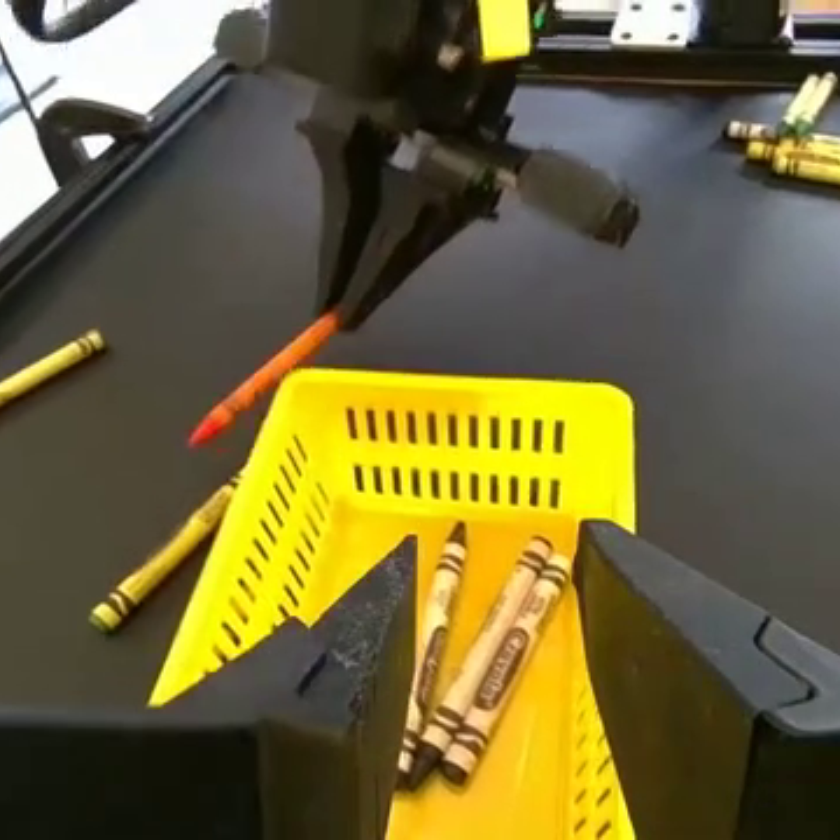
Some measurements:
If you push the yellow crayon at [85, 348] sideways from its right side, as seen from the camera, does it move away from the gripper or toward the gripper? Answer in JSON. -> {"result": "away from the gripper"}
If this picture were projected onto a translucent screen, which side would the yellow crayon be on for someone watching from behind it: left or right? Answer in JSON. -> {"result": "right"}
